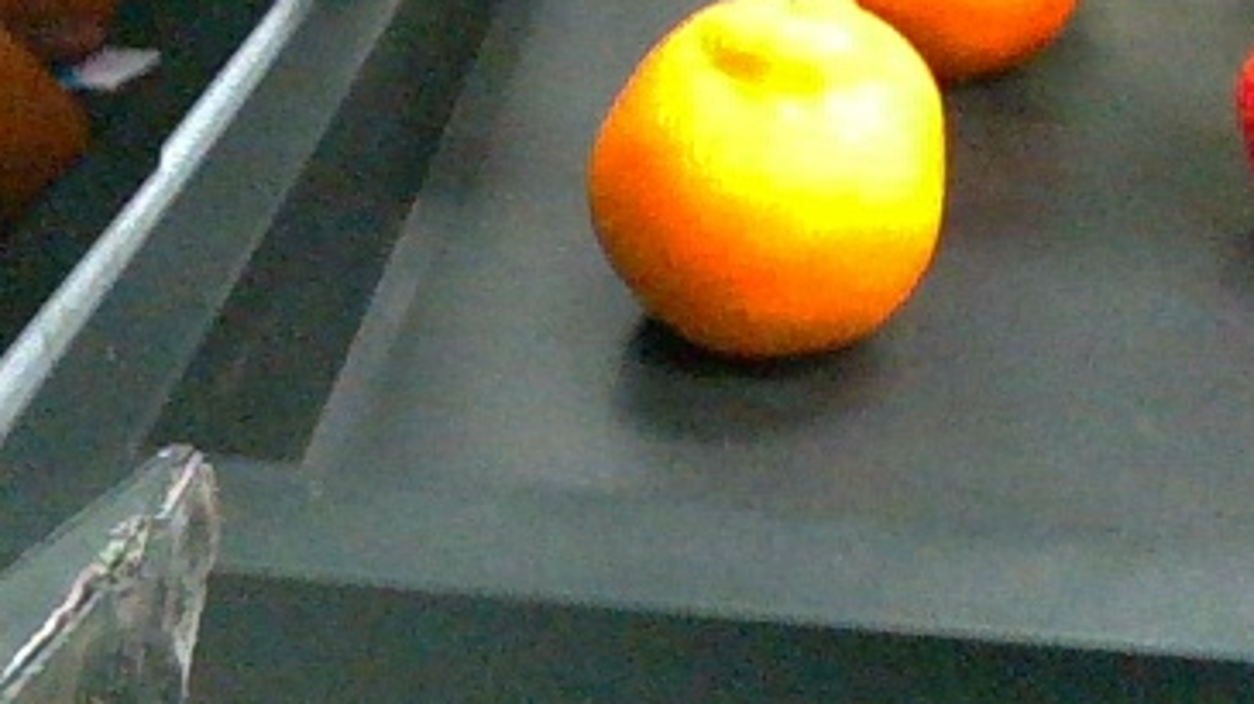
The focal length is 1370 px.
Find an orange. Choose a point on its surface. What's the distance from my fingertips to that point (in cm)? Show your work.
Where the fingertips would meet: pixel (758, 505), depth ≈ 10.2 cm
Orange: pixel (764, 176), depth ≈ 31.2 cm
Ahead = object depth - fingertip depth = 31.2 - 10.2 = 21.0 cm
Right of the fingertips ≈ 2.0 cm
Down from the fingertips ≈ -3.0 cm
Distance = √(ahead² + right² + down²) = √(21.0² + 2.0² + (-3.0)²) = 21.3 cm
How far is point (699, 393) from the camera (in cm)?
33.4
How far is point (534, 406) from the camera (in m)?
0.328
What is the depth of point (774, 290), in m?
0.319
